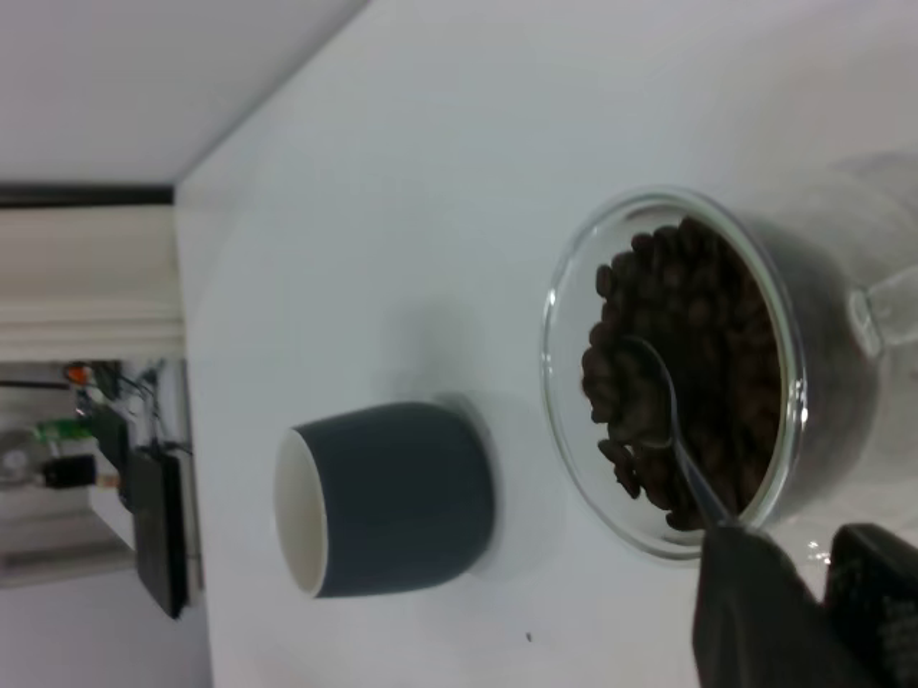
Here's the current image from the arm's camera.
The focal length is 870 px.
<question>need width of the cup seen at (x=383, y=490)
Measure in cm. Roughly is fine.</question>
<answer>Around 11 centimeters, I'd say.</answer>
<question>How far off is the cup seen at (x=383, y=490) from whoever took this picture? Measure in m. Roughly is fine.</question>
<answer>The cup seen at (x=383, y=490) sits about 0.39 meters away.</answer>
